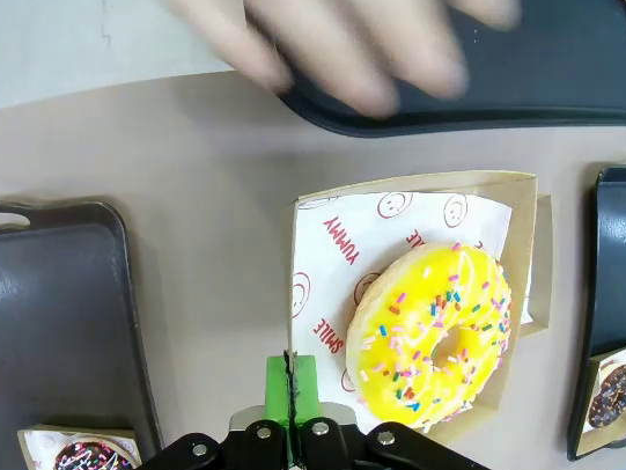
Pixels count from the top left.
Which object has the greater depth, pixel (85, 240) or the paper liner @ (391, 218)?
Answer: Pixel (85, 240).
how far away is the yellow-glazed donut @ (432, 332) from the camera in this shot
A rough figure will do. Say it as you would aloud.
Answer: Seventeen centimetres.
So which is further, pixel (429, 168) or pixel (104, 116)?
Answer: Pixel (429, 168).
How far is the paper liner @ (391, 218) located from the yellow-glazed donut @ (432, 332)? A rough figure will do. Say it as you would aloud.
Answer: Five centimetres.
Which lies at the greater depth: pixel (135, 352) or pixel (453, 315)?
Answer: Pixel (135, 352).
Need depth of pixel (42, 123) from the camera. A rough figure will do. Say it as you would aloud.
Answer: Thirty-two centimetres.
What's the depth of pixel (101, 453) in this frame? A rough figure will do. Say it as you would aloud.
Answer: Thirty-two centimetres.
